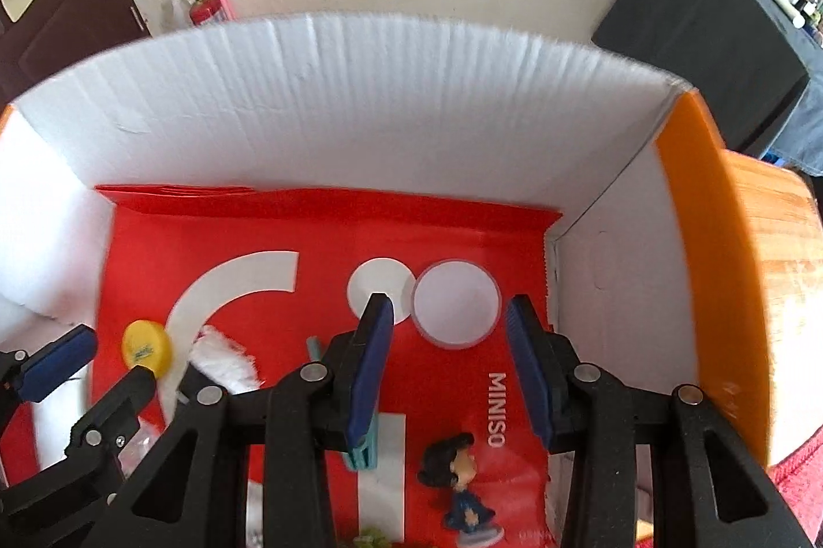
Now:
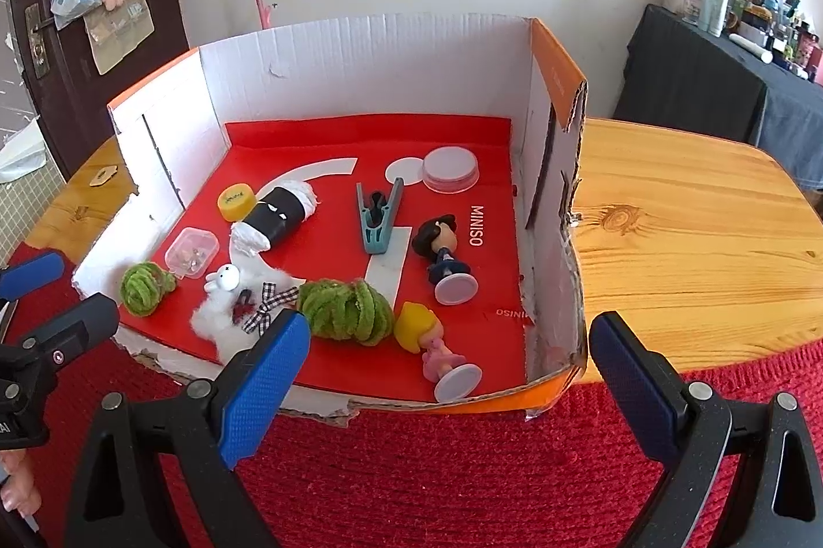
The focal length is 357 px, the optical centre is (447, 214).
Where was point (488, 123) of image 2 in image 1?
[522, 214]
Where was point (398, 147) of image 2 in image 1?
[365, 237]
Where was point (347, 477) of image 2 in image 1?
out of view
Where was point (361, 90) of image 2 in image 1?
[284, 156]
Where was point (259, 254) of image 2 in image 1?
hidden
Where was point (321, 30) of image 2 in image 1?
[175, 59]
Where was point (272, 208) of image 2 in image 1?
hidden
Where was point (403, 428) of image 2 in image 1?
out of view
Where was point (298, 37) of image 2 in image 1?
[139, 73]
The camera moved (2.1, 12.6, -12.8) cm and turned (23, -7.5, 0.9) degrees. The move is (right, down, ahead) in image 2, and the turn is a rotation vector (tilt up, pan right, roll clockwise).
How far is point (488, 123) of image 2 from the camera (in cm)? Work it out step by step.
In image 1: (522, 214)
Lens distortion: small
Without the rotation = (522, 214) rotated by (-23, 7.5, -0.9) degrees = (583, 367)
Shift in y = 367 - 123 = 244 px
Pixels from centre = 367 - 214 = 153 px
Depth = (focal length * move down - pixels from centre * move ahead) / shift = (357 * 12.6 - 153 * (-12.8)) / 244 = (4498.2 - (-1958.4)) / 244 = 6456.6 / 244 = 26.5 cm
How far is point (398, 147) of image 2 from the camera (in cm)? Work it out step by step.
In image 1: (365, 237)
Lens distortion: small
Without the rotation = (365, 237) rotated by (-23, 7.5, -0.9) degrees = (409, 392)
Shift in y = 392 - 147 = 245 px
Pixels from centre = 392 - 214 = 178 px
Depth = (focal length * move down - pixels from centre * move ahead) / shift = (357 * 12.6 - 178 * (-12.8)) / 245 = (4498.2 - (-2278.4)) / 245 = 6776.6 / 245 = 27.7 cm
